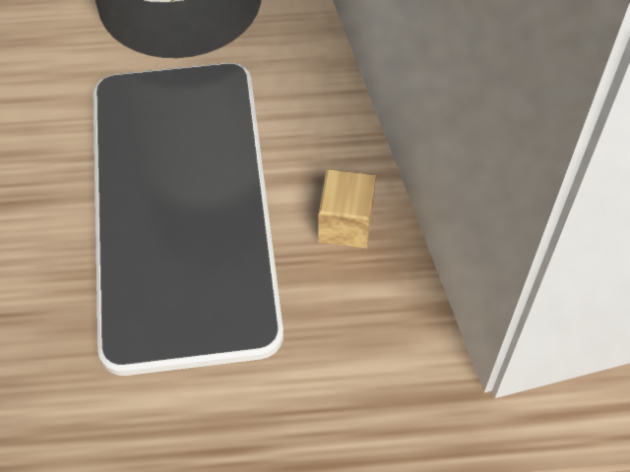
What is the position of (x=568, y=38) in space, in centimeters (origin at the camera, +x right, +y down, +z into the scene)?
(6.5, -5.1, 25.2)

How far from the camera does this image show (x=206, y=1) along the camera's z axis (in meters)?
0.476

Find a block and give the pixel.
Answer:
(346, 207)

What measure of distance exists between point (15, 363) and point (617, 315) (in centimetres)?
24.5

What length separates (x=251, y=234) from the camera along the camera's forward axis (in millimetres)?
439

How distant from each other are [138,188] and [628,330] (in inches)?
8.75

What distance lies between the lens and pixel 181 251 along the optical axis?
1.426ft

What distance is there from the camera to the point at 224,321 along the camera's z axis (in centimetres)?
41.7

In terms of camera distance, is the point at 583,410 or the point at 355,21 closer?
the point at 583,410

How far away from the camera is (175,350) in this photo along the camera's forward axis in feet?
1.344

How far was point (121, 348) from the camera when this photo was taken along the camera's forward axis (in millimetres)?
410

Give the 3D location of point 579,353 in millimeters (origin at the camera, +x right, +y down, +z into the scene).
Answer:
(104, 46, 389)

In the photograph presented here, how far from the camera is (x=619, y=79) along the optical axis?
0.779 ft

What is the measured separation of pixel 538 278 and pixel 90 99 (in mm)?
262

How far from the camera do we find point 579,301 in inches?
13.54

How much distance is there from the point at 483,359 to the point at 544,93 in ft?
0.497

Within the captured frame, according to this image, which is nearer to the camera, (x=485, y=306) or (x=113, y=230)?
(x=485, y=306)

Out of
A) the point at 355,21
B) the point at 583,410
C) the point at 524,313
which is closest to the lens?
the point at 524,313
